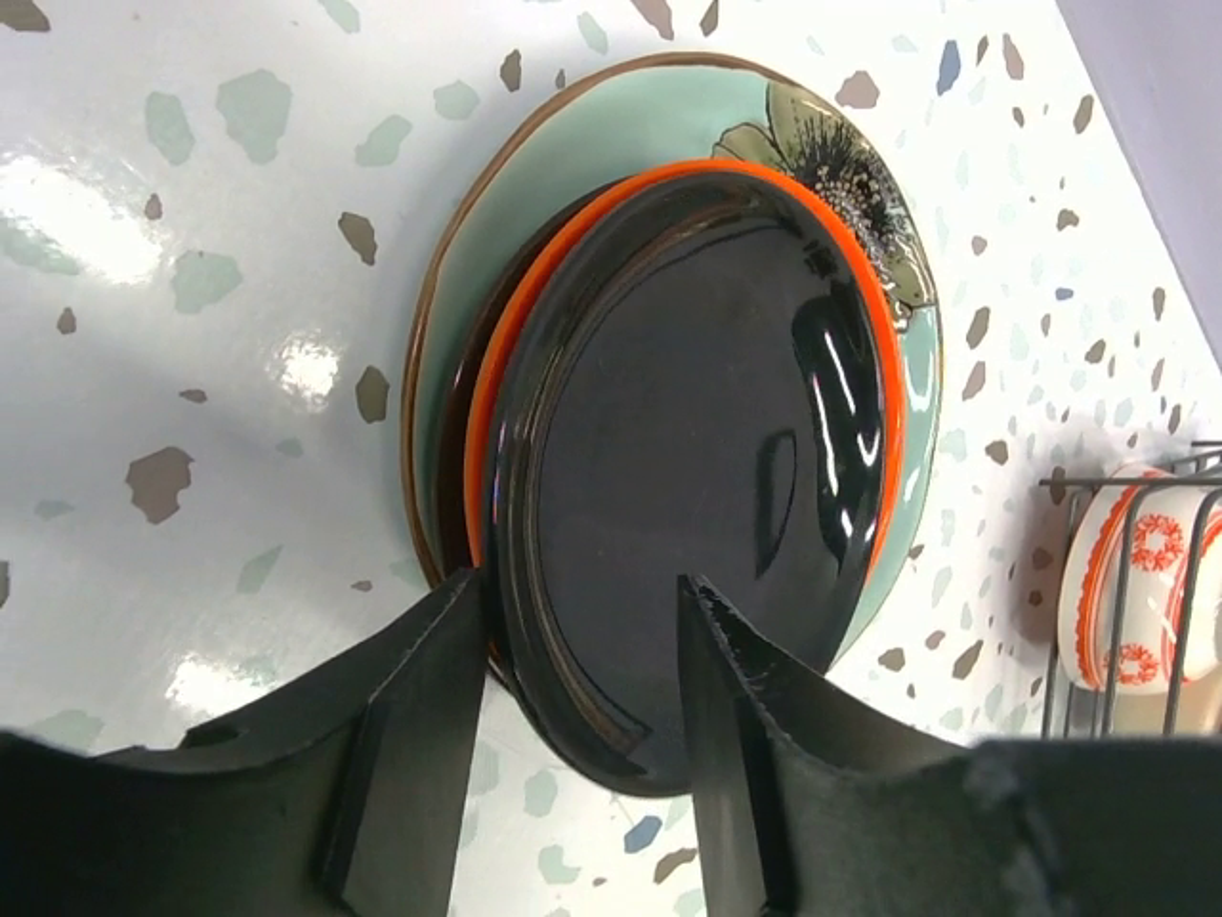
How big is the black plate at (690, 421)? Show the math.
Physical size ~ 14.7 cm
Opposite edges: (669, 793), (701, 175)
Size in pixels = sqrt((701 - 669)**2 + (793 - 175)**2) = 619 px
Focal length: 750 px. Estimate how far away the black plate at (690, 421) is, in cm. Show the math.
Distance from the camera = focal length * physical size / size in pixels = 750 * 14.7 / 619 = 17.8 cm
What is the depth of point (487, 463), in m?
0.151
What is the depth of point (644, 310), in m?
0.174
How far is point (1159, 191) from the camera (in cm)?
38.2
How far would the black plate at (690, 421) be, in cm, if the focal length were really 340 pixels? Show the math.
Distance from the camera = focal length * physical size / size in pixels = 340 * 14.7 / 619 = 8.1 cm
